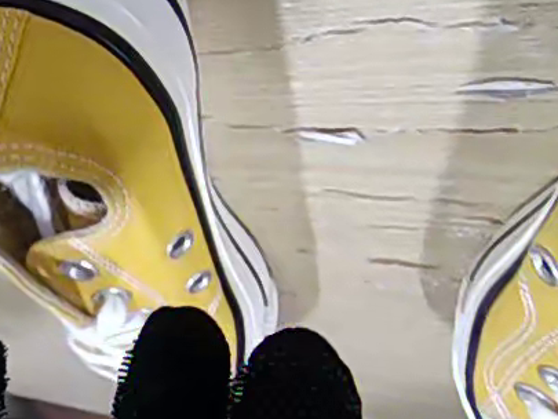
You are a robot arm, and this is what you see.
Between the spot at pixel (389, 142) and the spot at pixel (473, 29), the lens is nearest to the spot at pixel (473, 29).
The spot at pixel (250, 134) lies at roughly 22.8 cm from the camera.
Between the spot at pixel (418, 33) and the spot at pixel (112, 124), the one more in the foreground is the spot at pixel (112, 124).
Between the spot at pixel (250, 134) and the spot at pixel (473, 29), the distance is 7.0 cm.
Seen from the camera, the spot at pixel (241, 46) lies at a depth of 19.5 cm.
